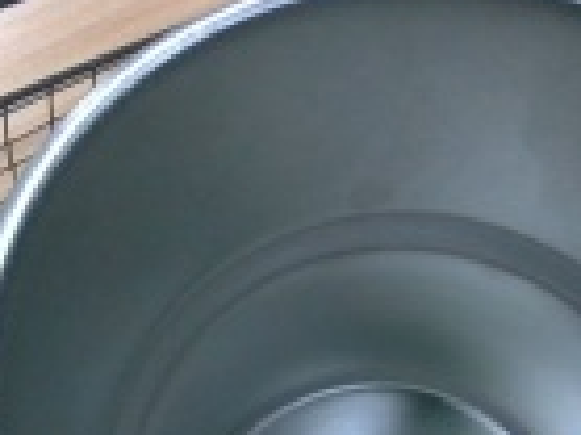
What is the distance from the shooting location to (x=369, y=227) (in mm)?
103

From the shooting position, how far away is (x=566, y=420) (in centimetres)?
11.1

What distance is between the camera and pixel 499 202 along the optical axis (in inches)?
3.90

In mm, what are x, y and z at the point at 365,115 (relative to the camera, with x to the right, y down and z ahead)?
(8, -10, 92)

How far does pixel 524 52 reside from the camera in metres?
0.09

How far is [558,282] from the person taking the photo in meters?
0.10

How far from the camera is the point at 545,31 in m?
0.08

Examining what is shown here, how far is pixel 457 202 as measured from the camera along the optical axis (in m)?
0.10

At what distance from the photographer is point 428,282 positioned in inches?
4.32

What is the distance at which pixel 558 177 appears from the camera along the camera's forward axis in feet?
0.31

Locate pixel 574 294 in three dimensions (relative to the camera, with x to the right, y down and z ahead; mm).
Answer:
(33, 9, 101)
